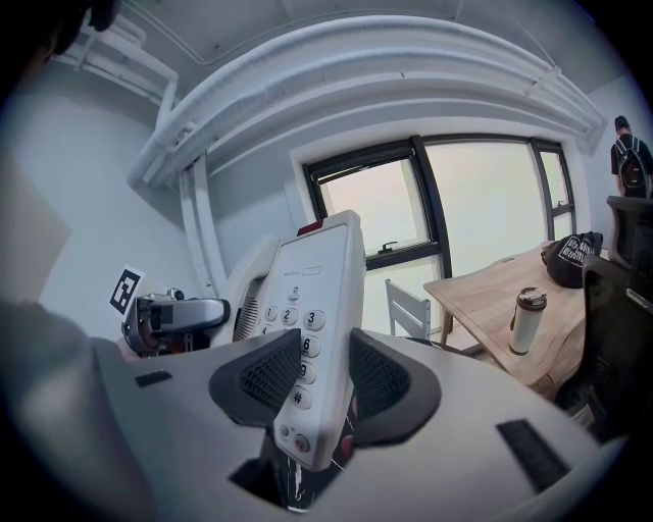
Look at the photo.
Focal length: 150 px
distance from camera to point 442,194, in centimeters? Roughly 103.1 centimeters
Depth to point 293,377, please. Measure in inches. Roughly 3.9 inches
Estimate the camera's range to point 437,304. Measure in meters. Roughly 1.234 meters
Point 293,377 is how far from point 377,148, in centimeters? Roughly 140.3 centimeters
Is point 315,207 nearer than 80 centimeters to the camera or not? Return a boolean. False
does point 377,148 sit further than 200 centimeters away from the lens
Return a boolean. False
